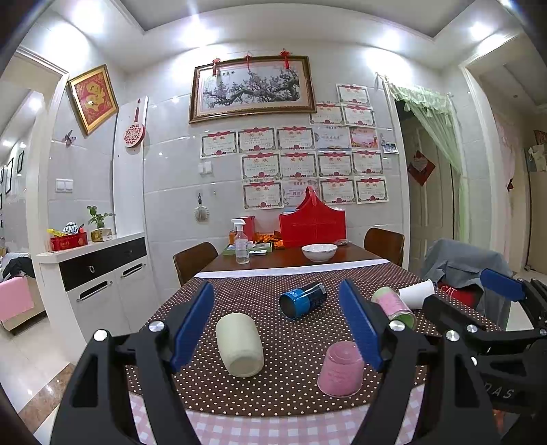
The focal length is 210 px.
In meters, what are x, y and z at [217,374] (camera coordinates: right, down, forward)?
(-0.097, 0.246, 0.286)

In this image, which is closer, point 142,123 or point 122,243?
point 122,243

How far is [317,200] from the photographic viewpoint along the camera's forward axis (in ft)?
4.17

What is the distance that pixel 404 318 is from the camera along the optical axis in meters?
0.32

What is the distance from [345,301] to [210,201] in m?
1.49

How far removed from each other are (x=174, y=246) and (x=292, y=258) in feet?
3.26

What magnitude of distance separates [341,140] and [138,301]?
195.2cm

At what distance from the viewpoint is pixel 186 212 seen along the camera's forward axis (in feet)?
4.88

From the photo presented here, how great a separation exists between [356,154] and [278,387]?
5.168ft

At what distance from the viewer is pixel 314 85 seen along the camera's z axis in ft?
4.57

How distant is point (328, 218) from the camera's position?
4.255 ft

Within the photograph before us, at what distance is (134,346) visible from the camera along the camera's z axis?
63 millimetres

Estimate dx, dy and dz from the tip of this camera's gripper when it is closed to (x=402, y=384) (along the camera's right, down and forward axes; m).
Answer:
(0.042, 0.015, -0.086)

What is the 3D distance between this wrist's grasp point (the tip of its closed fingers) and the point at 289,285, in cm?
59.0

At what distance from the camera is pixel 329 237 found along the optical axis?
131.6 centimetres

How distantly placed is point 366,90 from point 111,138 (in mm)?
2290

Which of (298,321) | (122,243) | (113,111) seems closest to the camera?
(298,321)

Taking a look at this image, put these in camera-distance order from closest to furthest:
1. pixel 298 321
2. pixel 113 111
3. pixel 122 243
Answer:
pixel 298 321, pixel 122 243, pixel 113 111

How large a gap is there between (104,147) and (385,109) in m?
2.44

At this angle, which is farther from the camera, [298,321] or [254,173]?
[254,173]

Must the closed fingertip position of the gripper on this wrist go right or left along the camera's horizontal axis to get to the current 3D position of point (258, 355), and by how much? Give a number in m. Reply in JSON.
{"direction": "left", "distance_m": 0.025}

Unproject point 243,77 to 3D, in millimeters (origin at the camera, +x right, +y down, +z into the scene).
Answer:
(-252, -1220, 1367)

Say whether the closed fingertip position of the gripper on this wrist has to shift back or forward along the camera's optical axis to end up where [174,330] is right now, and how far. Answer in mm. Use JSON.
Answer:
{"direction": "back", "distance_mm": 57}

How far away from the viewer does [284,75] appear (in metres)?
1.37

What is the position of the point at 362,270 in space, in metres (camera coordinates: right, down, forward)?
(0.339, 0.159, 0.757)

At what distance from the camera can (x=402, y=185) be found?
148.8 cm
